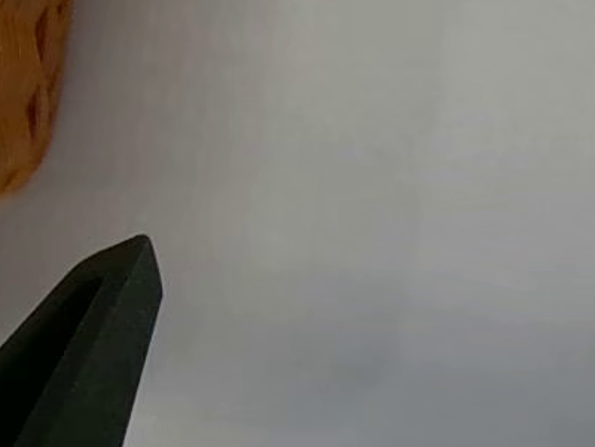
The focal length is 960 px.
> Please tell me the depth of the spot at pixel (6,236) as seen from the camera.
Looking through the camera, the spot at pixel (6,236) is about 313 millimetres away.
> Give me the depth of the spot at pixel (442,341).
In this image, the depth of the spot at pixel (442,341) is roughly 274 millimetres.
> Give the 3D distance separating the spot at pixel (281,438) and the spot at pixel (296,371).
The direct distance between the spot at pixel (281,438) and the spot at pixel (296,371) works out to 21 millimetres.
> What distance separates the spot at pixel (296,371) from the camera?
The picture puts the spot at pixel (296,371) at a depth of 286 millimetres.
